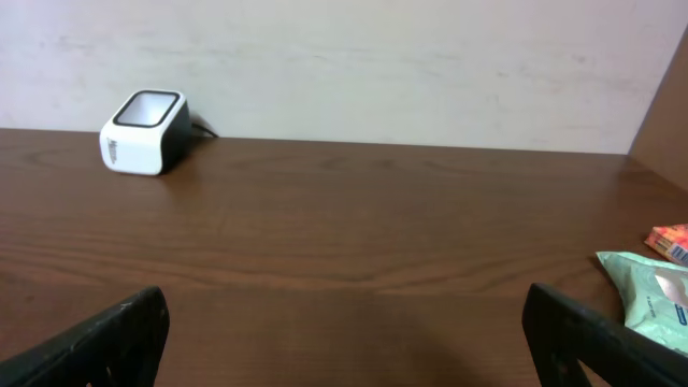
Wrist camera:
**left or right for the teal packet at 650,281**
right

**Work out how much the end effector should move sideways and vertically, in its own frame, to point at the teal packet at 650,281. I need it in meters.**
0.276 to the right / 0.130 down

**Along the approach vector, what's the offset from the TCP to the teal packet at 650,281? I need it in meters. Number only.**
0.178

